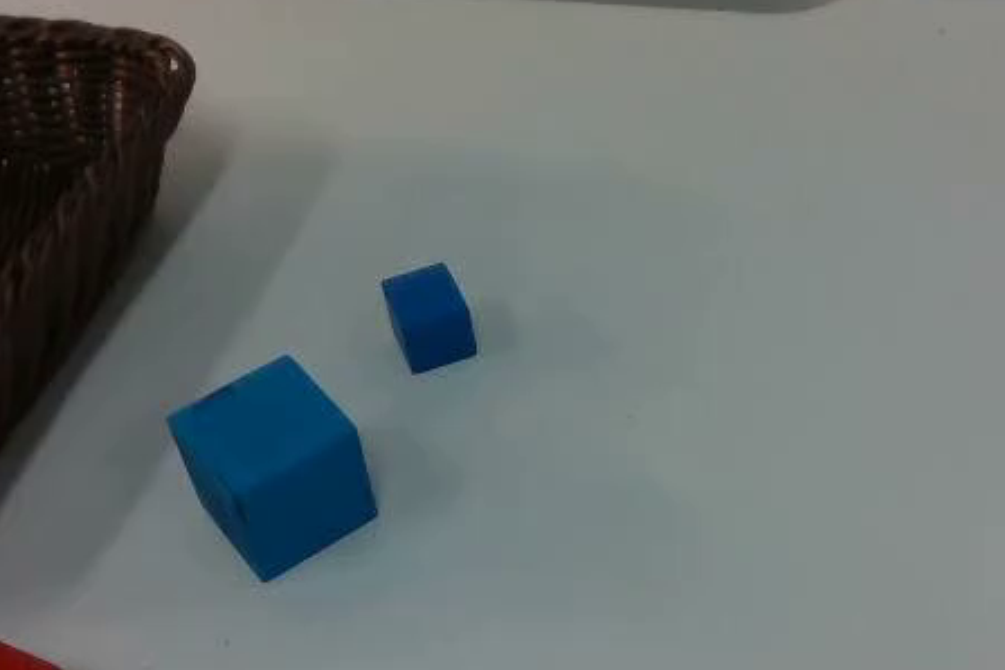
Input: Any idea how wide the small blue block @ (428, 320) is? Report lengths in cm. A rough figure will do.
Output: The small blue block @ (428, 320): about 3 centimetres.
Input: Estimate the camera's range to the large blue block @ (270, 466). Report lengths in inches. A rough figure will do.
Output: Approximately 18 inches.
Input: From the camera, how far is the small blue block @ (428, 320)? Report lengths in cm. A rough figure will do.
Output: About 54 centimetres.
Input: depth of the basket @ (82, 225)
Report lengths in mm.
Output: 532 millimetres from the camera.
